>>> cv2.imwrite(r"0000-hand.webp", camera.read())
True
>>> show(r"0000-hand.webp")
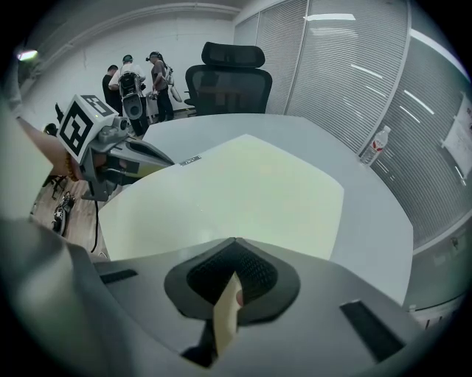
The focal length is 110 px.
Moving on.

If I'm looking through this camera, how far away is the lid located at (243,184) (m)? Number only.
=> 0.160
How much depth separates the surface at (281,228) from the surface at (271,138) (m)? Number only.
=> 0.249
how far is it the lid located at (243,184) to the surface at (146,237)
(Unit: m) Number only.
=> 0.151
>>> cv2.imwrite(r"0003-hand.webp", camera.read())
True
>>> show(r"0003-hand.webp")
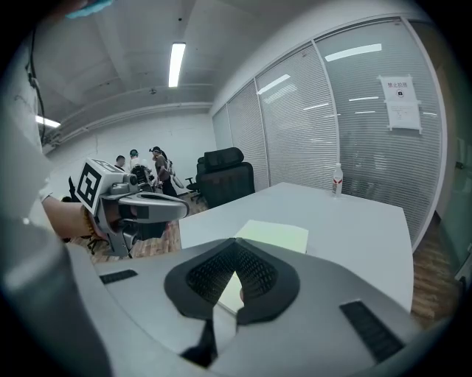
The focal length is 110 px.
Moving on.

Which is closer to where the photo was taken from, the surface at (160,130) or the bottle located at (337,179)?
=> bottle located at (337,179)
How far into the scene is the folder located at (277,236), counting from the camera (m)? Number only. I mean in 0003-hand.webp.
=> 0.353
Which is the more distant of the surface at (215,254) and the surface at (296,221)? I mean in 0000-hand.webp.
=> surface at (296,221)
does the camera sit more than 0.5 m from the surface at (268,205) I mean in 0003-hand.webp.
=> Yes
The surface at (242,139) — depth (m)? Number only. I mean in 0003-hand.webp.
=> 2.268
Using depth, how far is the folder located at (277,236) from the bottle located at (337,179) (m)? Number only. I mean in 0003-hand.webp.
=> 0.544
